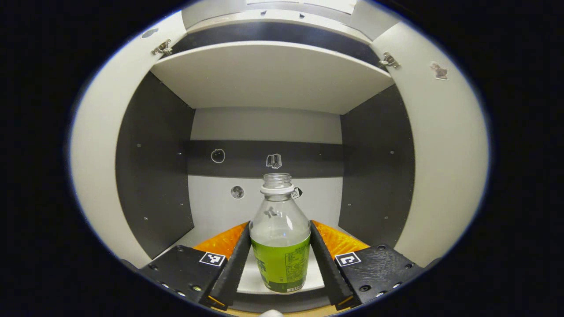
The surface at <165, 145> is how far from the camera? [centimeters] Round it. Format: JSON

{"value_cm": 23}

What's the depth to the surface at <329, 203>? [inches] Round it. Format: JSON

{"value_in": 16}

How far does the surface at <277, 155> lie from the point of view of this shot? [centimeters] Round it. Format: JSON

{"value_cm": 39}

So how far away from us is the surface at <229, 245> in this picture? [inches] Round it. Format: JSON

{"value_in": 4}

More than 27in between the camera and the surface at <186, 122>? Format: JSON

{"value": false}

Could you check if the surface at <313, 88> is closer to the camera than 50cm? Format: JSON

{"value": true}

